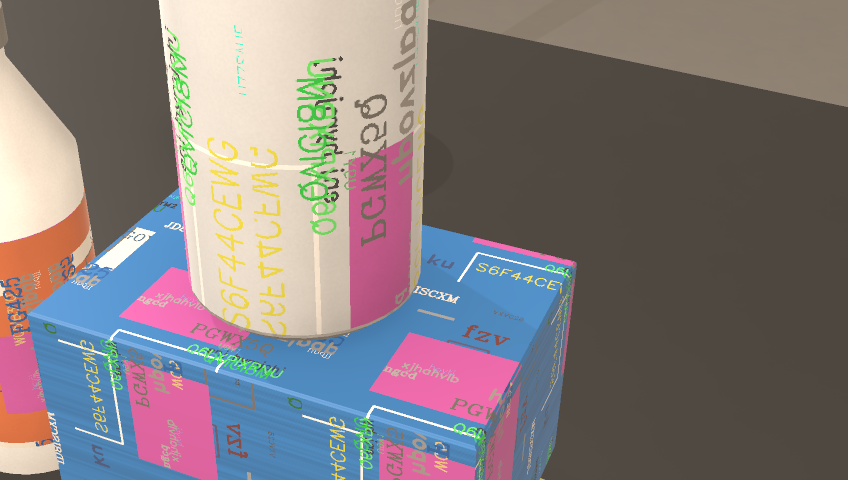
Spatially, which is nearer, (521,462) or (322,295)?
(322,295)

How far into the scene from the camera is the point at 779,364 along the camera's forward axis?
544 millimetres

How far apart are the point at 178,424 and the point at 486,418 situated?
0.290 ft

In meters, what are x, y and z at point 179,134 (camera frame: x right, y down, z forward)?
(-0.061, -0.026, 0.282)

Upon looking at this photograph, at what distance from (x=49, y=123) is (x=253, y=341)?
16.4 centimetres

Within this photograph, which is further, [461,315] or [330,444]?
[461,315]

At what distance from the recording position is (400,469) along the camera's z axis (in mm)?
284

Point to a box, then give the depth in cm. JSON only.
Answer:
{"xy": [310, 399], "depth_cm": 28.4}

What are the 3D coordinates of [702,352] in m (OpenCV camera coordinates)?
(0.136, 0.055, 0.550)

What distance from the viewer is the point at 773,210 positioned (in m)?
0.66

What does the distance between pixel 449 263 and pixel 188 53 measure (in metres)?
0.11

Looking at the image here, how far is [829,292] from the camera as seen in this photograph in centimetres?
59.5

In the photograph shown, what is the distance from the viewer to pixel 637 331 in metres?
0.56

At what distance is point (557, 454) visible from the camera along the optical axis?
48.8 centimetres

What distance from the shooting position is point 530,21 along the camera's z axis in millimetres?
2533

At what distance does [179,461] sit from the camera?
31.7 centimetres

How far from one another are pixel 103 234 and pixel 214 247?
0.36 metres

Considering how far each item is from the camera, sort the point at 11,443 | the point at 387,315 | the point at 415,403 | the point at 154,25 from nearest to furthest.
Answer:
1. the point at 415,403
2. the point at 387,315
3. the point at 11,443
4. the point at 154,25
